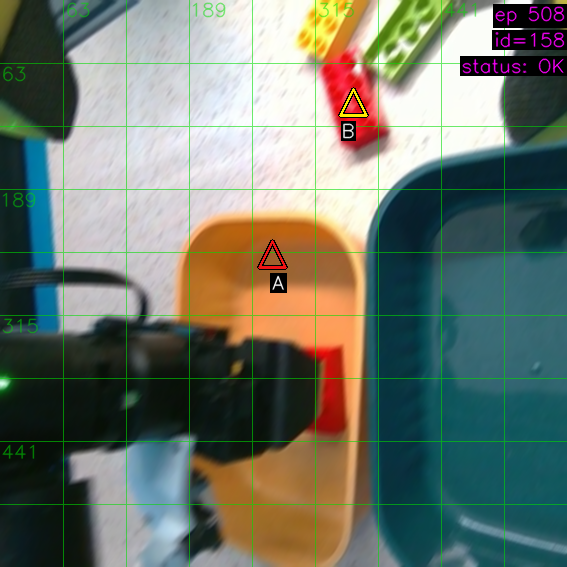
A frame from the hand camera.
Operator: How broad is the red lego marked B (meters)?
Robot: 0.033 meters.
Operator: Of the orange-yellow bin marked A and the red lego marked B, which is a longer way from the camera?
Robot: The orange-yellow bin.
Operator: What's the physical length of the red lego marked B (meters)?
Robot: 0.066 meters.
